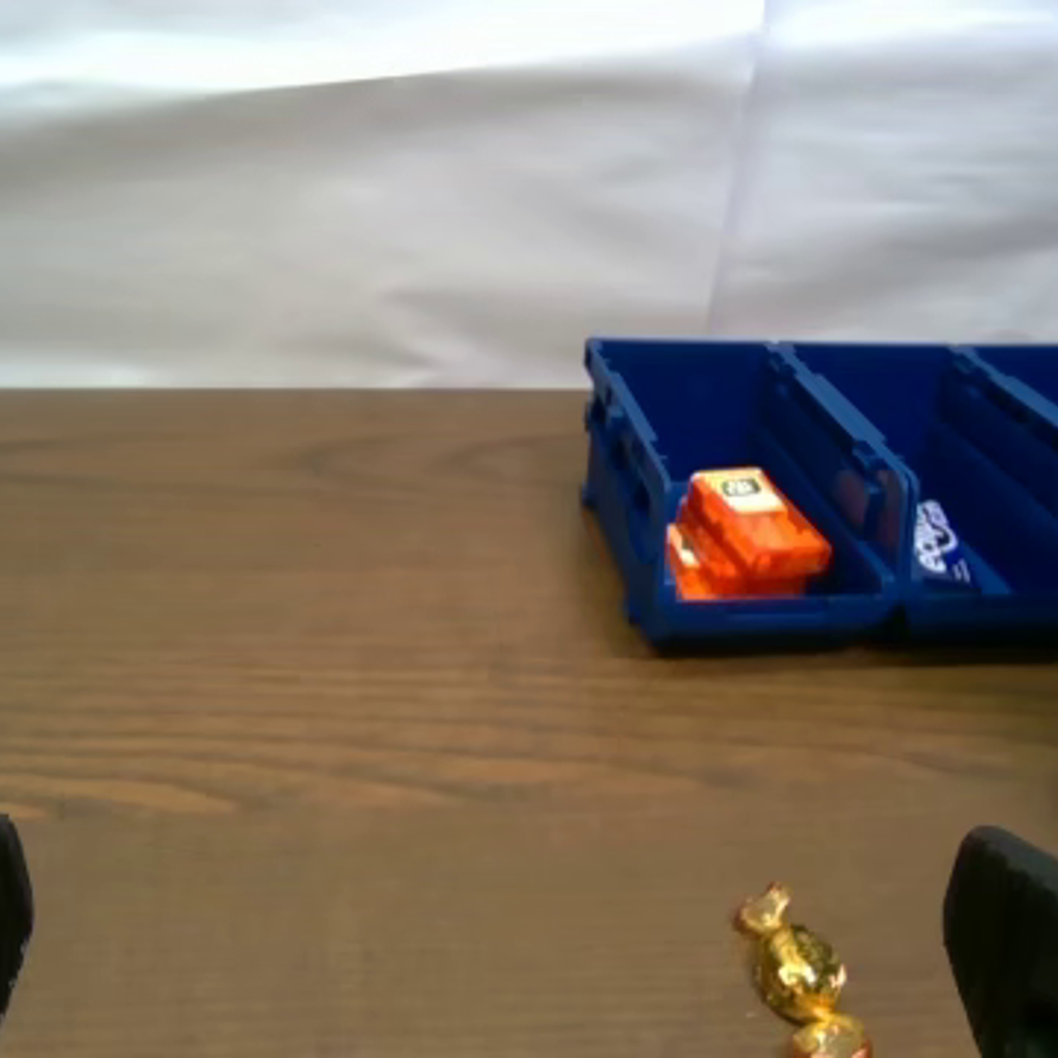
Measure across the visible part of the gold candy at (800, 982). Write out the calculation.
Actual size ≈ 2.4 cm
Edge pixels: (765, 1004), (839, 960)
Size in pixels = sqrt((839 - 765)^2 + (1004 - 960)^2) = 86 px
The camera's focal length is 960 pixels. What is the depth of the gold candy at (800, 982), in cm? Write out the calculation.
Distance from the camera = focal length * actual size / size in pixels = 960 * 2.4 / 86 = 26.8 cm
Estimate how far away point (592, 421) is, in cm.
45.5
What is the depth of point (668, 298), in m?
0.586
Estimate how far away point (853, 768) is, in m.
0.343
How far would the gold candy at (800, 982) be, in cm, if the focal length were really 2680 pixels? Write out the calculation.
Distance from the camera = focal length * actual size / size in pixels = 2680 * 2.4 / 86 = 74.8 cm
